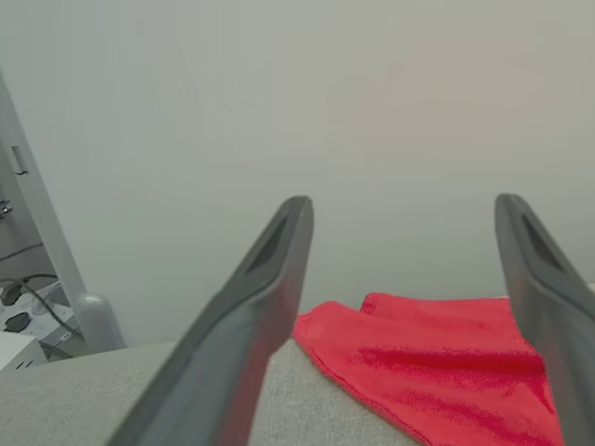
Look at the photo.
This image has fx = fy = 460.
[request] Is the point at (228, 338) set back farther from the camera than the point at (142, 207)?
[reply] no
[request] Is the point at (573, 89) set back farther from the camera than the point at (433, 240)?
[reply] no
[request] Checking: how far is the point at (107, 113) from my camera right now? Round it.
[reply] Maybe 49cm.
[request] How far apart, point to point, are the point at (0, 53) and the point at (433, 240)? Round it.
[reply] I'd say 49cm.
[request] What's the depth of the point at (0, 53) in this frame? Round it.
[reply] It's 47cm away.
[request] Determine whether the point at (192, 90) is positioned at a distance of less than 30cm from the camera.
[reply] no
